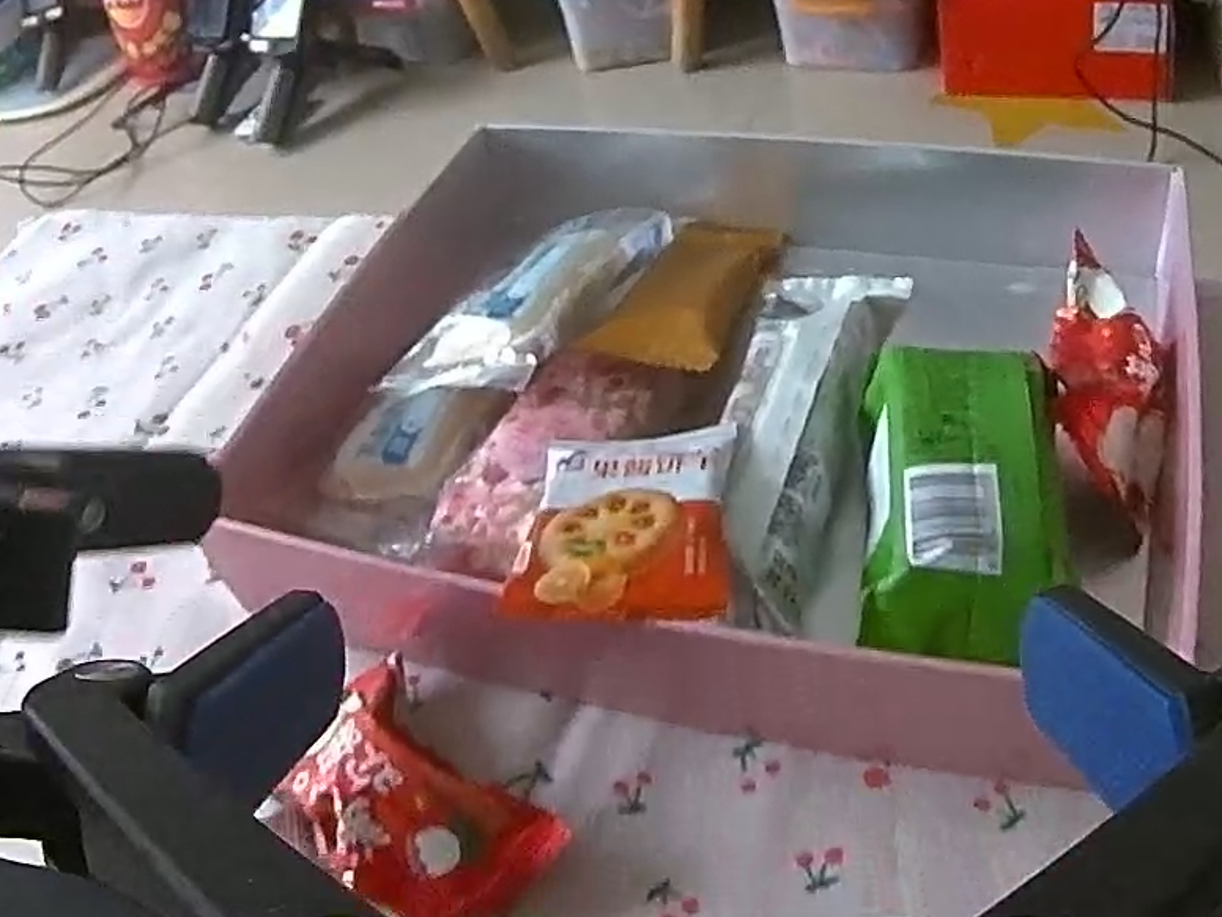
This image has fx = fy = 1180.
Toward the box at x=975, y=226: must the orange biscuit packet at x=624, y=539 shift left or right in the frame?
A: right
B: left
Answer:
A
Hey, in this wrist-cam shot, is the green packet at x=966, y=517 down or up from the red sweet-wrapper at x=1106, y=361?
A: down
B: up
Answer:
A
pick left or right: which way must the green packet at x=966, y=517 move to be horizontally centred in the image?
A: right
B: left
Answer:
B
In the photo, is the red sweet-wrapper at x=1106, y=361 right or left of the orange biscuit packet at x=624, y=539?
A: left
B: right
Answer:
B
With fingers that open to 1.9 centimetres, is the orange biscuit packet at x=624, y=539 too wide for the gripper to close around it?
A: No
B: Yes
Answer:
B
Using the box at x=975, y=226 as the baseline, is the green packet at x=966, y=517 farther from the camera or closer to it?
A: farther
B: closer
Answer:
B
